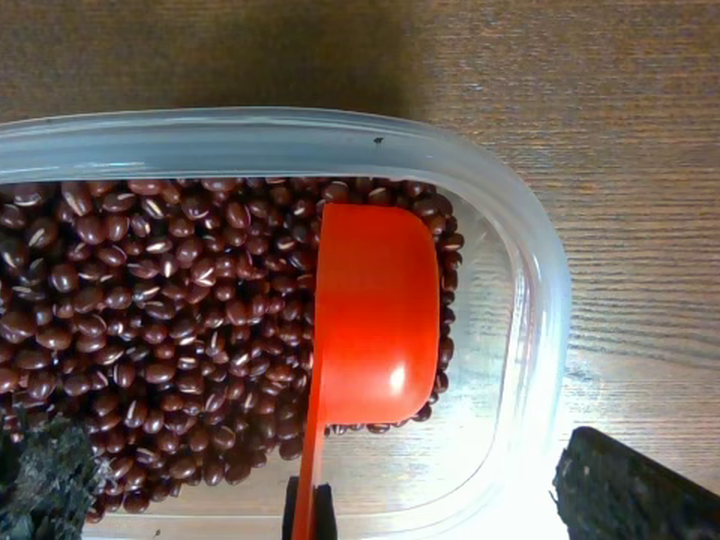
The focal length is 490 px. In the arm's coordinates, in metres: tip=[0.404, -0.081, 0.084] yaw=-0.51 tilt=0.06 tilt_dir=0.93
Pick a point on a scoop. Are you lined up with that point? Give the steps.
Scoop: pixel (375, 305)
Going straight down, the gripper lands at: (332, 388)
Offset right in the picture: about 0.010 m
Offset up in the picture: about 0.019 m
Picture right, in the arm's axes = (cos(yaw), sin(yaw)) = (cos(-0.51), sin(-0.51)) = (0.873, -0.488)
Picture up, in the arm's axes = (-sin(yaw), cos(yaw)) = (0.488, 0.873)
Move = offset right * picture right + offset up * picture up = 0.010 * (0.873, -0.488) + 0.019 * (0.488, 0.873) = (0.018, 0.012) m
New position = tip + move = (0.404, -0.081) + (0.018, 0.012) = (0.422, -0.069) m
Distance to move = sqrt(0.018^2 + 0.012^2) = 0.022 m
Lined up (within 0.02 m)? 0.022 >= 0.02, so no
